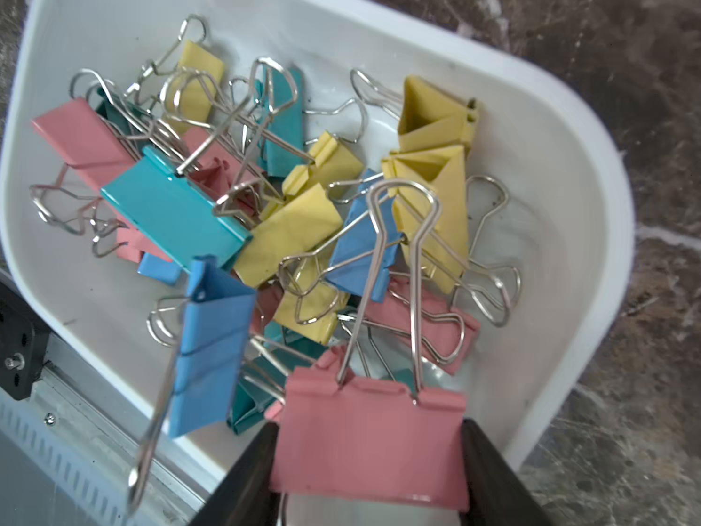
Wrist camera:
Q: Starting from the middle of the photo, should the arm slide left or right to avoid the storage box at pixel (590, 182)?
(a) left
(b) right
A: a
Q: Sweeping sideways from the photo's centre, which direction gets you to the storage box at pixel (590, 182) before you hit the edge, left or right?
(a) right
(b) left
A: a
